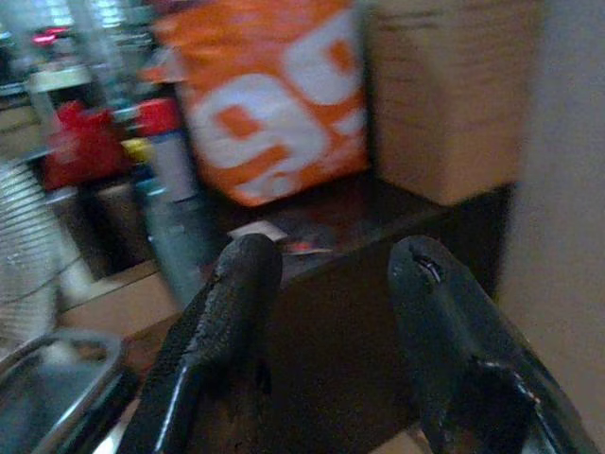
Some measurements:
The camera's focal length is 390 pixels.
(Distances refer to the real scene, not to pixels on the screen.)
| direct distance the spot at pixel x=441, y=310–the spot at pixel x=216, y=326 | 4 cm |
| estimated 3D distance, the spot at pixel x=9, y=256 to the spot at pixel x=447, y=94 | 68 cm |
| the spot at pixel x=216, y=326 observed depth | 6 cm |
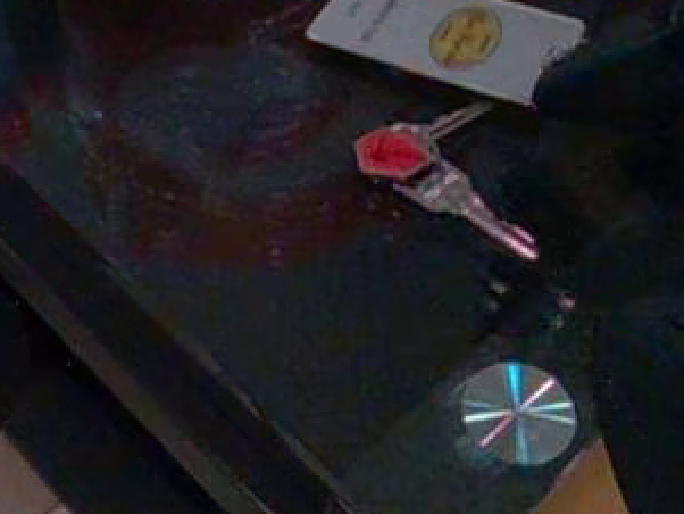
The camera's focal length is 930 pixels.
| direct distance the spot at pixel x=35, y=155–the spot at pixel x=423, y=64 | 13 cm |
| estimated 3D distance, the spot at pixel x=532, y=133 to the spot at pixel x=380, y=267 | 7 cm |
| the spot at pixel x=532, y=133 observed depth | 31 cm |
